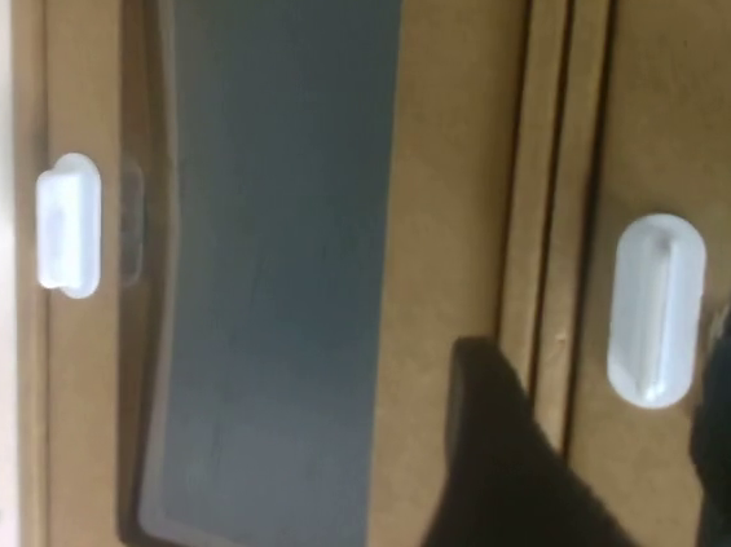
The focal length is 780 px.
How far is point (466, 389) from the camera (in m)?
0.098
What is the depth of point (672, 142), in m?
0.148
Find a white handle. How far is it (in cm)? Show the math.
Position in the image: (654, 307)
Edge pixels: (646, 408), (665, 213)
Span in the image = sqrt((665 - 646)^2 + (408 - 213)^2) = 196 px
Physical span ≈ 3.9 cm
Distance = focal length * physical span / span in the image = 780 * 3.9 / 196 = 15.5 cm
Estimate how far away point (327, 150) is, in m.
0.184
